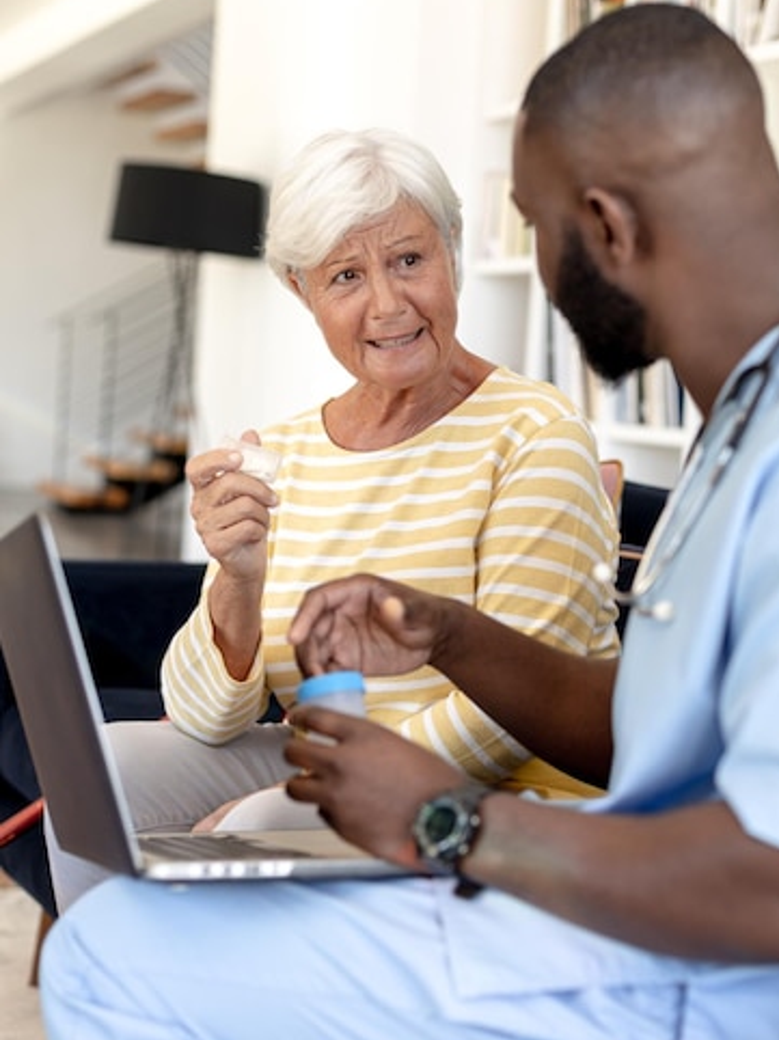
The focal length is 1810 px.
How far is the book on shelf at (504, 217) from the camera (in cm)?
497.3
